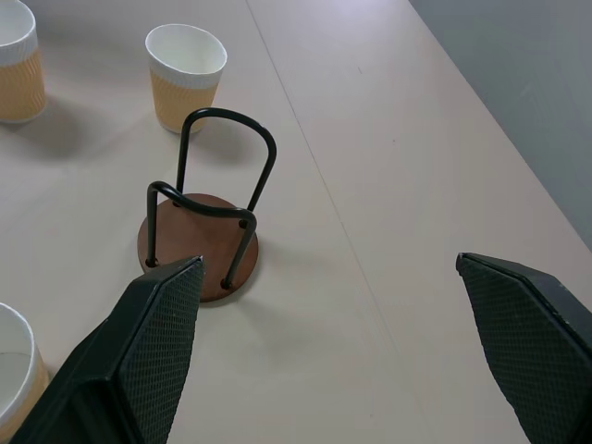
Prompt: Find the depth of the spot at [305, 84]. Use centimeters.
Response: It's 51.0 cm away.

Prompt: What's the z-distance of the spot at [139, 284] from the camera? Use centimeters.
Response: It's about 7.7 cm away.

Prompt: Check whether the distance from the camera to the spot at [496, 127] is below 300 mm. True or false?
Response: False

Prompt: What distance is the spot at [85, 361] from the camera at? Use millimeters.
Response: 60 mm, roughly.

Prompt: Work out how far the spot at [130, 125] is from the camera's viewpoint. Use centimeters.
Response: Approximately 37.7 cm.

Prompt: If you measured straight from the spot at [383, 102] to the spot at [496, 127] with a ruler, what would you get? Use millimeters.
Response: That's roughly 238 mm.

